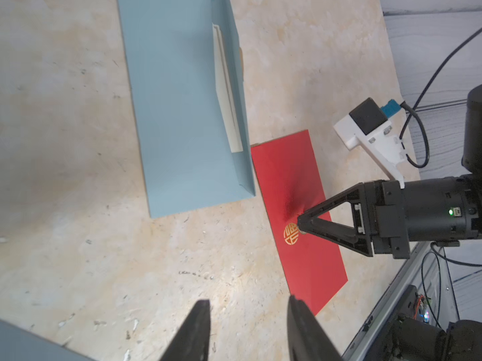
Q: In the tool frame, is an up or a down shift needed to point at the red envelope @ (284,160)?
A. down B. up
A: A
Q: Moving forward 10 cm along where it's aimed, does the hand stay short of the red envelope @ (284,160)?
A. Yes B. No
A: A
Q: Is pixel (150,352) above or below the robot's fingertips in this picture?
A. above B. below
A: B
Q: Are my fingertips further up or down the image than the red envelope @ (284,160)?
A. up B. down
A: B
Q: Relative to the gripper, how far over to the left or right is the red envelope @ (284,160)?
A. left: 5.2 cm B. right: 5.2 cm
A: B
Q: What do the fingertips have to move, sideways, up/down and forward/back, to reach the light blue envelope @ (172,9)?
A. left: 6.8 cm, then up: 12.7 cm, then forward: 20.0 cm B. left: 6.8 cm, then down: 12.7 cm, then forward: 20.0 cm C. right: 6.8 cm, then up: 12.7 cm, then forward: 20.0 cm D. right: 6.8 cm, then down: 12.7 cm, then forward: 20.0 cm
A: A
